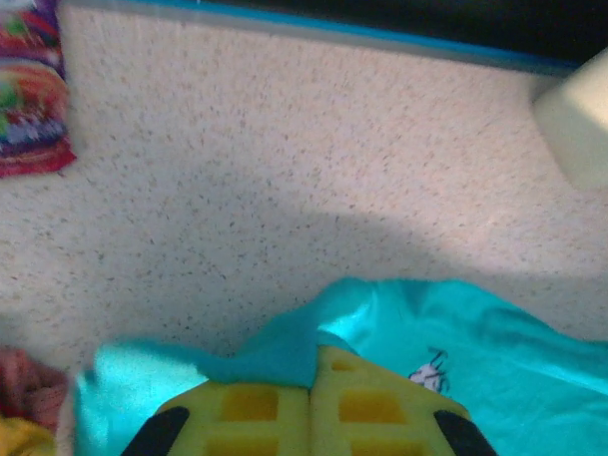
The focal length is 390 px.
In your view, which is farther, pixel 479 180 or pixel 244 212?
pixel 479 180

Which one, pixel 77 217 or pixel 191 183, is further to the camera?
pixel 191 183

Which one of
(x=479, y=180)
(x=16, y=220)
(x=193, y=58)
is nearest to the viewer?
(x=16, y=220)

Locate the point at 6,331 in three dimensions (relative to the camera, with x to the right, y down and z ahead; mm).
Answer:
(-182, 64, 236)

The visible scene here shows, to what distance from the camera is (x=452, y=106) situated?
0.396 m

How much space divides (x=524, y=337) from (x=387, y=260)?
0.133 metres

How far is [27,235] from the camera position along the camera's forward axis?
253mm

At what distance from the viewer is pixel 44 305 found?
0.245 m

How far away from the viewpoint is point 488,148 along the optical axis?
39.4cm

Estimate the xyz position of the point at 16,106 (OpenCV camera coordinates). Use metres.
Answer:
(-0.184, -0.078, 0.245)

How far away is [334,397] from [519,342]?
1.030 feet

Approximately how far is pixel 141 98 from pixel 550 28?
447 mm

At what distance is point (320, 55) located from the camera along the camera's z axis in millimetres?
365

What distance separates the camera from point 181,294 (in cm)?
27.1

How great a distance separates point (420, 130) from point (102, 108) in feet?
0.914

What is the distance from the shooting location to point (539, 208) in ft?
1.286

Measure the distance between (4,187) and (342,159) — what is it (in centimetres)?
25.1

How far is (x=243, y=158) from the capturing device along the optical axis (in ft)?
1.027

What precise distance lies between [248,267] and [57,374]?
136 millimetres

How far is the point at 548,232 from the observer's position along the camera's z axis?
0.386m

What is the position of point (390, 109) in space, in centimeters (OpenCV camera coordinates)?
(8.3, -11.4, 37.1)

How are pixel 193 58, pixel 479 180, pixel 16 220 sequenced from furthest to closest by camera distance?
pixel 479 180 > pixel 193 58 > pixel 16 220

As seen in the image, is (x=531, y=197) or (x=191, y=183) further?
(x=531, y=197)
